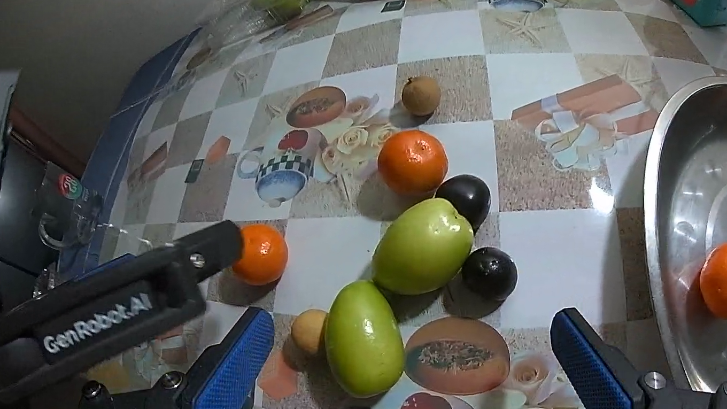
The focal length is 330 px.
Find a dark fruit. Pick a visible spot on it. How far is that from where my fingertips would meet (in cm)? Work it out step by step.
Where the fingertips would meet: pixel (412, 306), depth ~ 12.9 cm
Dark fruit: pixel (466, 192), depth ~ 15.9 cm
Forward = object depth - fingertip depth = 15.9 - 12.9 = 3.0 cm
Right of the fingertips ~ 2.7 cm
Down from the fingertips ~ -4.8 cm
Total distance = sqrt(forward**2 + right**2 + down**2) = sqrt(3.0**2 + 2.7**2 + (-4.8)**2) = 6.3 cm
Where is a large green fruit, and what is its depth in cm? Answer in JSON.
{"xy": [427, 243], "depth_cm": 13.8}
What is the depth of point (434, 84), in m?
0.192
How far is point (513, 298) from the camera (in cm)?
15.4
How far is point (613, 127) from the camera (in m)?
0.170
